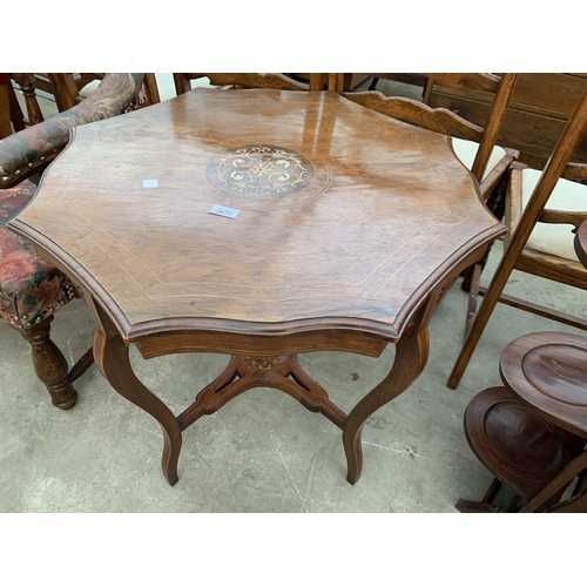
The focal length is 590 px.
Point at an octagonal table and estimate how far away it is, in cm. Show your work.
Pixel: (260, 241)
Endpoints: (9, 223), (485, 248)
Span in the image = √((485 - 9)² + (248 - 223)²) = 477 px
Actual span ≈ 82.0 cm
Distance from the camera = focal length × actual span / span in the image = 590 × 82.0 / 477 = 101.4 cm
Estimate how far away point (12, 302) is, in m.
1.166
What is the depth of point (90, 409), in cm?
141.3
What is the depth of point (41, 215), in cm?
98.2
